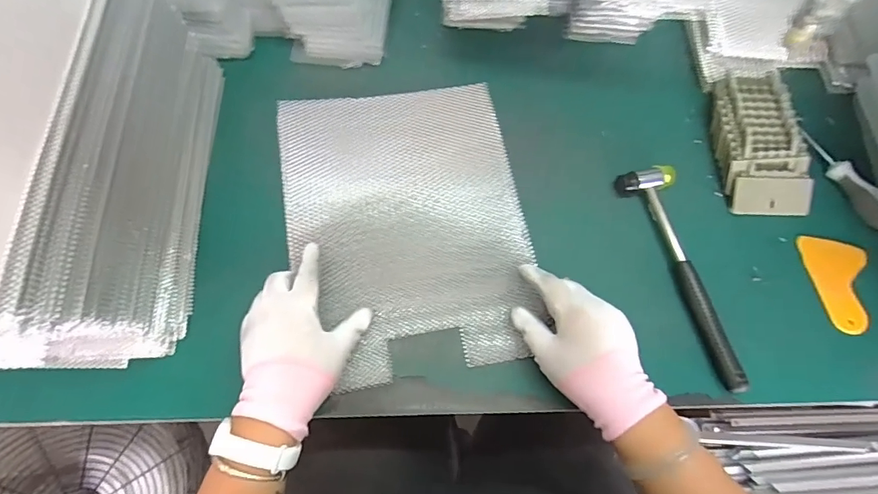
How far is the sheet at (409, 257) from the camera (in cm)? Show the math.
Edge pixels: (331, 99), (386, 384)
True span: about 31.1 cm
Apparent span = sqrt((386 - 331)^2 + (384 - 99)^2) = 290 px
Focal length: about 450 px
Distance from the camera = focal length * true span / apparent span = 450 * 31.1 / 290 = 48.3 cm
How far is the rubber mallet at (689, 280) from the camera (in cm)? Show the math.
Edge pixels: (629, 171), (749, 388)
True span: about 25.9 cm
Apparent span = sqrt((749 - 629)^2 + (388 - 171)^2) = 248 px
Distance from the camera = focal length * true span / apparent span = 450 * 25.9 / 248 = 47.0 cm
